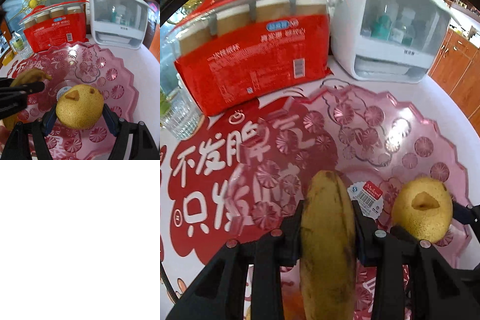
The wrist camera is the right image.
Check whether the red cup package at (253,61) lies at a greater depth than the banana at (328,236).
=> yes
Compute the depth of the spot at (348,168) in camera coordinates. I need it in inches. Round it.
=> 8in
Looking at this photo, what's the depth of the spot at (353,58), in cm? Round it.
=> 25cm
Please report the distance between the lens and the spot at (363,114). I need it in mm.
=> 198mm
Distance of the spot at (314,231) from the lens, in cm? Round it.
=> 8cm
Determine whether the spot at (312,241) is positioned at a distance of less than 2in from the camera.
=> no
